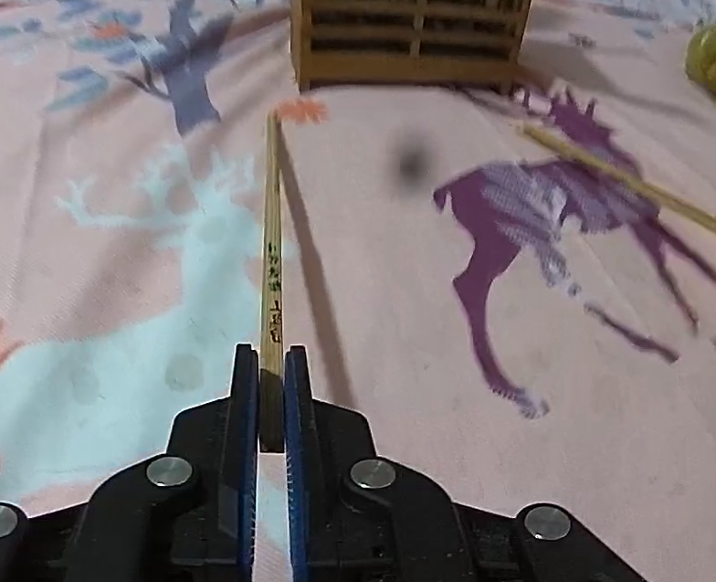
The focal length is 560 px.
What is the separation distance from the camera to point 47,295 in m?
0.190

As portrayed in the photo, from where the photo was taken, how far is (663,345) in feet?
0.712

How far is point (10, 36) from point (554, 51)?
427 millimetres

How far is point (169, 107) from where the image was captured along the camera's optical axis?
0.924 feet

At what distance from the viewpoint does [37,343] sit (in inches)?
6.92

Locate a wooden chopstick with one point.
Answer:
(271,232)

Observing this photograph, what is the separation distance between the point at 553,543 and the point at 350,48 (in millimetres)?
296

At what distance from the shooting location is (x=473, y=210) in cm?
25.6

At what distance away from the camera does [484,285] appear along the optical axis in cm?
22.6

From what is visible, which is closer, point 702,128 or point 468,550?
point 468,550

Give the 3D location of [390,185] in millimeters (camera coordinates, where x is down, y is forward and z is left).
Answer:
(-49, 261, -16)

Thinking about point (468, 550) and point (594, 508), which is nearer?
point (468, 550)

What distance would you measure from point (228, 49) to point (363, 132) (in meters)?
0.122

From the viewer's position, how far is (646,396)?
19.9 cm

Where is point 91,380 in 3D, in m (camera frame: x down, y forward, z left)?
(0.032, 0.171, 0.087)

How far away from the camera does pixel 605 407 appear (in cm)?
19.4

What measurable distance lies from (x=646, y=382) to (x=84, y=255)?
0.231 meters

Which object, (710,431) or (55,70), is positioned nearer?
(710,431)
